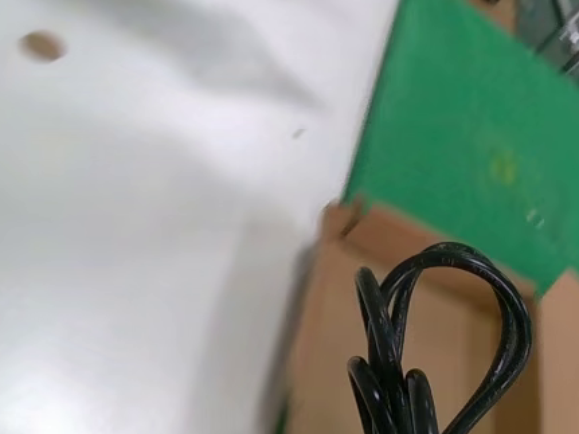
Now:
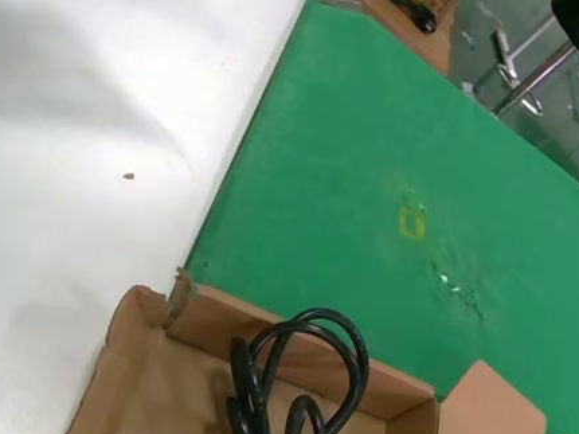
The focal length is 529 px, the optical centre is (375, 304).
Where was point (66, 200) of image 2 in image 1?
[262, 150]
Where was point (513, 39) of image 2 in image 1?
[576, 0]
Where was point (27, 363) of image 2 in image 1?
[256, 259]
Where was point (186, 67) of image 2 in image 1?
[324, 47]
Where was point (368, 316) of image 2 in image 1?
[475, 241]
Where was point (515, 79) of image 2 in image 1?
[578, 42]
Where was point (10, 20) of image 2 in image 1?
[208, 19]
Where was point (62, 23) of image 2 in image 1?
[239, 18]
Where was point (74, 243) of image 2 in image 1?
[271, 180]
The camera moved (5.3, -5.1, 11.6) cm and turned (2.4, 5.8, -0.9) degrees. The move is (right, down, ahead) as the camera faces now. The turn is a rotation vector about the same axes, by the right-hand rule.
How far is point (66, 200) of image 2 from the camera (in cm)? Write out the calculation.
In image 1: (262, 150)
Lens distortion: small
With the camera's turn undone = (262, 150) rotated by (-2.4, -5.8, 0.9) degrees = (209, 168)
Disparity in x = 209 - 66 = 143 px
Pixels from centre = 209 - 375 = -166 px
Depth = (focal length * move right - pixels from centre * move ahead) / disparity = (529 * 5.3 - (-166) * 11.6) / 143 = (2803.7 - (-1925.6)) / 143 = 4729.3 / 143 = 33.1 cm
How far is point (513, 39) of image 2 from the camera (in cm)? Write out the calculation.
In image 1: (576, 0)
Lens distortion: small
With the camera's turn undone = (576, 0) rotated by (-2.4, -5.8, 0.9) degrees = (517, 41)
Disparity in x = 517 - 513 = 4 px, too small to triangulate
Depth by eye ≈ 338.8 cm
